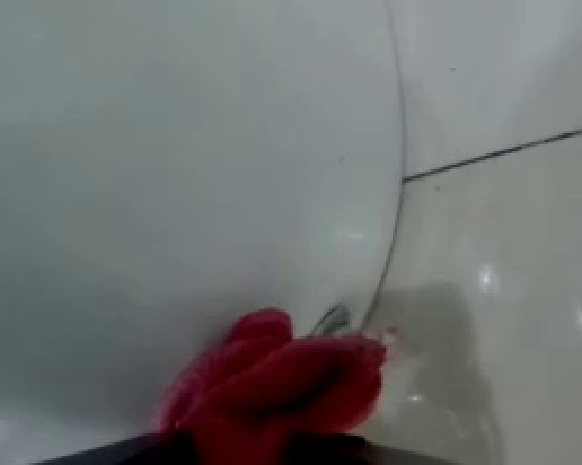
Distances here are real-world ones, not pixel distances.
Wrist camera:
Now find how far pixel (483, 272) is from pixel (201, 420). No need to be exact. A straight line from pixel (201, 420) to pixel (483, 272) would be 7 inches long.
Is it the case that pixel (528, 91) is closer to the camera than pixel (201, 420)? Answer yes or no. No.
How far does the camera sit from pixel (418, 127)? No need to be exact. In this image, the depth of pixel (418, 127) is roughly 10 inches.
Seen from the camera, which is farther off, pixel (515, 380) or pixel (483, 272)? Between pixel (483, 272) and pixel (515, 380), the one that lies farther from the camera is pixel (483, 272).
